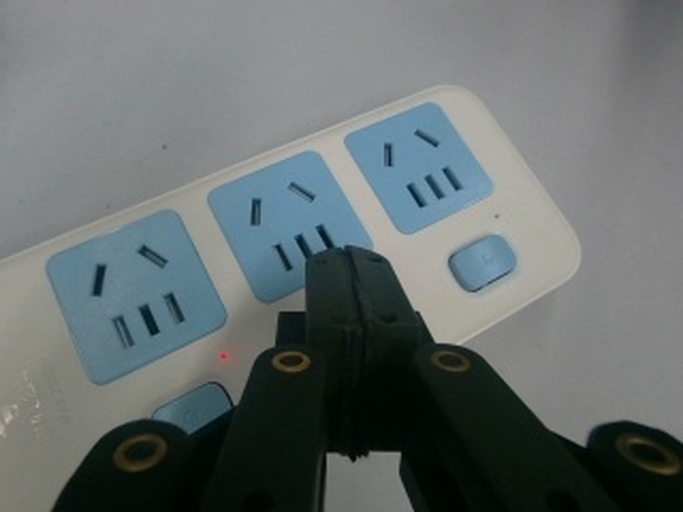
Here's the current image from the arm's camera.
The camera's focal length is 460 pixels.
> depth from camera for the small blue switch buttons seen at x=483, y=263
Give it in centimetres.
12.8 centimetres
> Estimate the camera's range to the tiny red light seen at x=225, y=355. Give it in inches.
4.3 inches
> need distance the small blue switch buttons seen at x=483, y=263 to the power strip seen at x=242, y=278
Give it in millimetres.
64 millimetres
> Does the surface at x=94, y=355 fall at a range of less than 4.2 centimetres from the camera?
nope
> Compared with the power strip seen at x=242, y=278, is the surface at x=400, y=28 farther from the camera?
yep
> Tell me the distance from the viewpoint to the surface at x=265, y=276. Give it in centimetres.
11.6 centimetres
